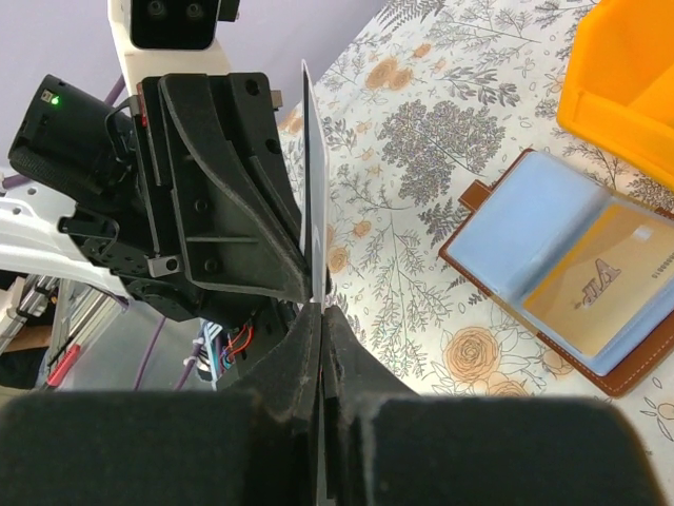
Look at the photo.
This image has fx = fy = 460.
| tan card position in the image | (616,276) |
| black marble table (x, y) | Not found |
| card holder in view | True |
